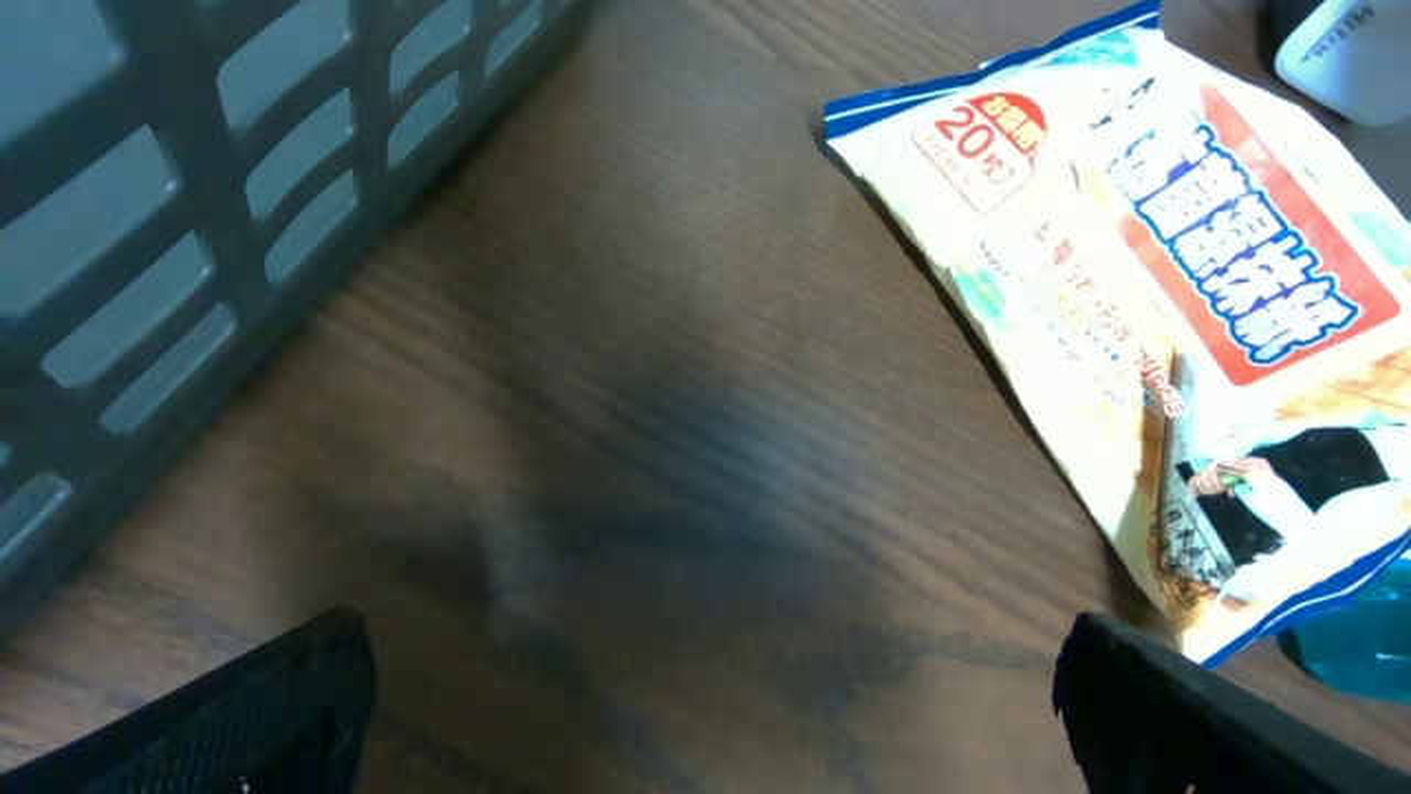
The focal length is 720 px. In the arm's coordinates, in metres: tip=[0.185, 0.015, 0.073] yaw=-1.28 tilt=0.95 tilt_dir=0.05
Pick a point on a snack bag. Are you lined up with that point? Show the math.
Snack bag: at (1169, 287)
Where the gripper would land if lowered vertically: (592, 690)
Offset right in the picture ~ 0.169 m
Offset up in the picture ~ 0.122 m
Picture right, in the arm's axes = (cos(yaw), sin(yaw)) = (cos(-1.28), sin(-1.28)) = (0.287, -0.958)
Picture up, in the arm's axes = (-sin(yaw), cos(yaw)) = (0.958, 0.287)
Move = offset right * picture right + offset up * picture up = 0.169 * (0.287, -0.958) + 0.122 * (0.958, 0.287) = (0.165, -0.127) m
Target = tip + move = (0.185, 0.015) + (0.165, -0.127) = (0.350, -0.112) m
Distance to move = sqrt(0.165**2 + (-0.127)**2) = 0.208 m
Lined up (within 0.02 m)? 0.208 >= 0.02, so no
